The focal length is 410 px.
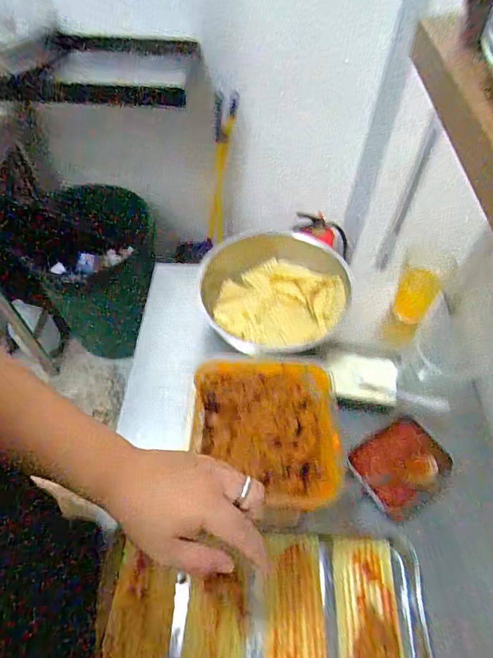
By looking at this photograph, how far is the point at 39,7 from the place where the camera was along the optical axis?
0.688 meters

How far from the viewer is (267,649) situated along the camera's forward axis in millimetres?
484

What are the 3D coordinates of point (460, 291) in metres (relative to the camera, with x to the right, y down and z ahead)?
(0.365, -0.065, 0.705)

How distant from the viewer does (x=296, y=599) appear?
505 millimetres

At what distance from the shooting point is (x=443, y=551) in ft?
1.840

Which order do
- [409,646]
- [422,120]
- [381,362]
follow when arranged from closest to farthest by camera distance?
[409,646] < [381,362] < [422,120]

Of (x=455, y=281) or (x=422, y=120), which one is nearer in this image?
(x=455, y=281)

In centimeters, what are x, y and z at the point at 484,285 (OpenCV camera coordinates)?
(39.5, -7.2, 68.4)

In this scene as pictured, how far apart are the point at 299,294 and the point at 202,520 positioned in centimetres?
47.9

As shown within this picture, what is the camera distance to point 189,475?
352 millimetres

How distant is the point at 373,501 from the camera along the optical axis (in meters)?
0.550

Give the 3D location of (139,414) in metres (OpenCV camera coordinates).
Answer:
(-0.182, 0.145, 0.702)

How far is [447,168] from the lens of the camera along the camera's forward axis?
3.885 feet

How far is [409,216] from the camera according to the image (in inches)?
52.40

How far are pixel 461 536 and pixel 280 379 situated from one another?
0.333 meters

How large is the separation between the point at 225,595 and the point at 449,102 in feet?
3.882

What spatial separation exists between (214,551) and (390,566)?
11.94 inches

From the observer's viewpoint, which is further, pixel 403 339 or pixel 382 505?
pixel 403 339

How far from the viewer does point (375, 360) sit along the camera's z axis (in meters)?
0.692

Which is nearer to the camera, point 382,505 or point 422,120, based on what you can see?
point 382,505

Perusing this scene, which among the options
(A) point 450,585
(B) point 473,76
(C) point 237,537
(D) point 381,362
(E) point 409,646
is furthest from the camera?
(B) point 473,76

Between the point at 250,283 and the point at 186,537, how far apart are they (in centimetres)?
48.7

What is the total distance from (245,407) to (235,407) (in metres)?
0.013
